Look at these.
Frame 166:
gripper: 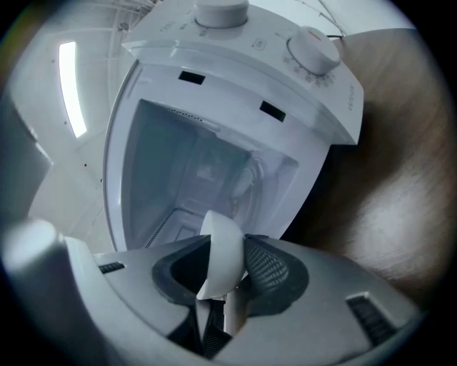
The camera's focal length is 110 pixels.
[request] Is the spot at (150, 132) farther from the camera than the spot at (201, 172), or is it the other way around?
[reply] spot at (201, 172)
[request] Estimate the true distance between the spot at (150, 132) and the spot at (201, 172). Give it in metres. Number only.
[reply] 0.255
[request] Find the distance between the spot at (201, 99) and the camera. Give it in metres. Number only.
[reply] 0.077
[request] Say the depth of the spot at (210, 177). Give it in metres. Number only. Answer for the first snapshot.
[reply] 0.369
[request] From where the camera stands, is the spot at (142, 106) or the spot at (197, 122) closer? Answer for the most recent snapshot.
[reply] spot at (142, 106)
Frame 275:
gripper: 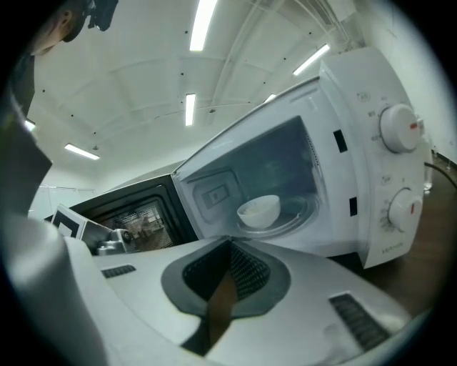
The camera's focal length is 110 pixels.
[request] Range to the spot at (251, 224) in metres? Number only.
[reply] 0.213
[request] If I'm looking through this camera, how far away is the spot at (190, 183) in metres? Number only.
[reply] 0.280
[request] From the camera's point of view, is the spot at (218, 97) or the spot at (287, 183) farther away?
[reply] spot at (218, 97)
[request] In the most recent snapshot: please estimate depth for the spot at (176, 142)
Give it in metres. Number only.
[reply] 3.439
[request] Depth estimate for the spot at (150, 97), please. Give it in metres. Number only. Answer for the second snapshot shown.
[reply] 2.014
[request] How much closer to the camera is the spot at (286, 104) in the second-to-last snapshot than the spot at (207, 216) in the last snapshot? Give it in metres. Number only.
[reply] 0.241
